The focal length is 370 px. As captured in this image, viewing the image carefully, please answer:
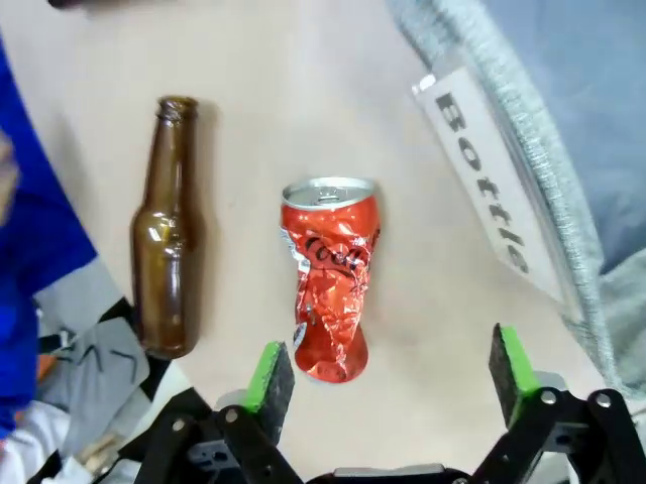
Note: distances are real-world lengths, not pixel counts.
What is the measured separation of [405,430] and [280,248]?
18.8 centimetres

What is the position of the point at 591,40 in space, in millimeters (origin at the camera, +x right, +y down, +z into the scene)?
(147, -114, 137)

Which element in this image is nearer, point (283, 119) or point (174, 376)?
point (283, 119)

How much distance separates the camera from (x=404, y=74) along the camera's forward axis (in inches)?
7.20

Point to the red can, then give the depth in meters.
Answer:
[332, 304], 0.203 meters

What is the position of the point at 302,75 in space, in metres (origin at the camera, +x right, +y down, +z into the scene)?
(-0.012, -0.101, 0.198)

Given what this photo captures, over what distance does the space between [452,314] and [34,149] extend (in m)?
0.427

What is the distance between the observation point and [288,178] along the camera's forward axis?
22.6cm

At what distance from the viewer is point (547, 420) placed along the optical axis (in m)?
0.074

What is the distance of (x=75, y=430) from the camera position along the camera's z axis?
0.643 meters

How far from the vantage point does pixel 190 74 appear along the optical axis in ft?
0.708

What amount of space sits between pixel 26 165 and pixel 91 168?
12.6 cm

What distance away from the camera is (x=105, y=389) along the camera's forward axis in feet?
2.569

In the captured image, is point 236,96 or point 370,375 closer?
point 236,96

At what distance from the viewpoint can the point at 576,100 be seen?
154 millimetres

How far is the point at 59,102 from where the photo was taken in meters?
0.256

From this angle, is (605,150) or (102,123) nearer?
(605,150)

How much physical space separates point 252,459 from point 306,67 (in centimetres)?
19.6
